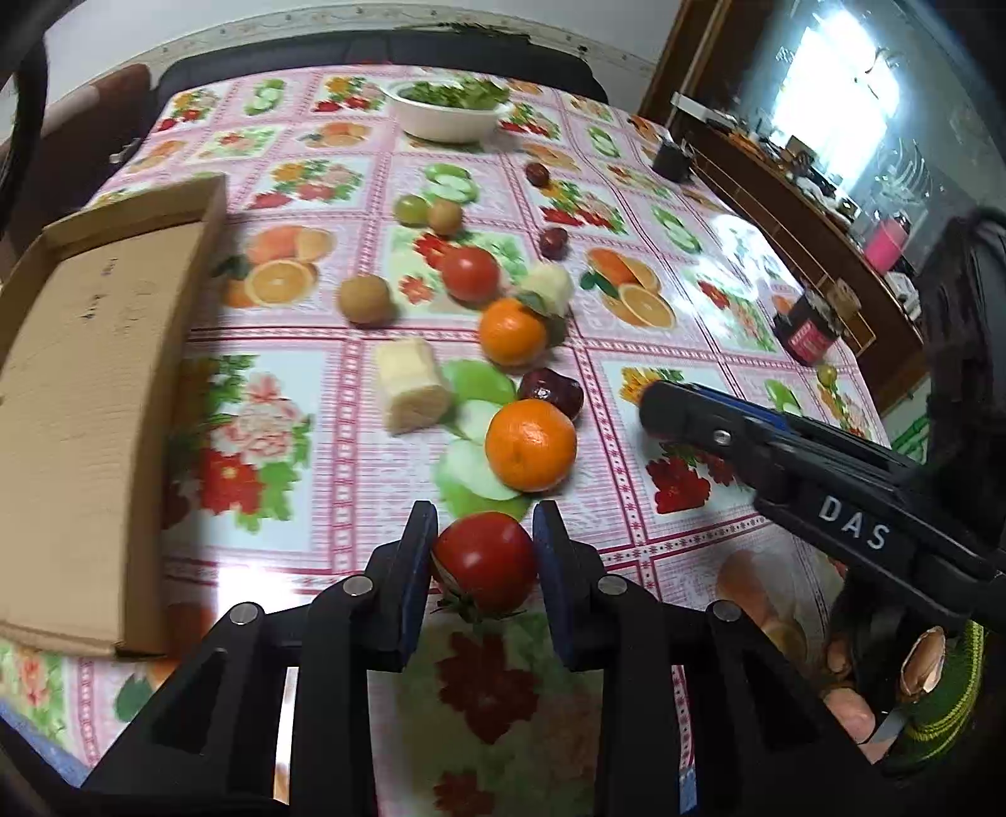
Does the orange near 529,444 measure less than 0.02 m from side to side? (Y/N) N
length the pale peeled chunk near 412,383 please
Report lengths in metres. 0.038 m
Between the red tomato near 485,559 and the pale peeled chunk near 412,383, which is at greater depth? The pale peeled chunk
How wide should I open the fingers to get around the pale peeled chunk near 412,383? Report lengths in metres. 0.026 m
